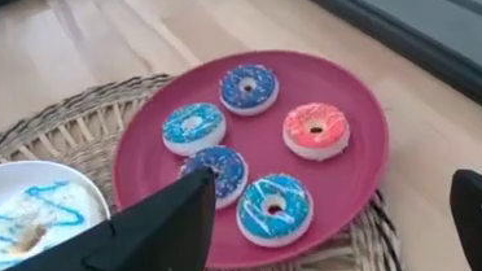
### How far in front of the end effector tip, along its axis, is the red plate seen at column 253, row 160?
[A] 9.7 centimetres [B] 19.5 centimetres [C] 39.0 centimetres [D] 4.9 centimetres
[B] 19.5 centimetres

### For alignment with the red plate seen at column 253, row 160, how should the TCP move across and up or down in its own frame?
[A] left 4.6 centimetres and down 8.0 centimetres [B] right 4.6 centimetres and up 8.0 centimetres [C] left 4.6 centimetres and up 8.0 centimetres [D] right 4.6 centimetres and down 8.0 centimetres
[A] left 4.6 centimetres and down 8.0 centimetres

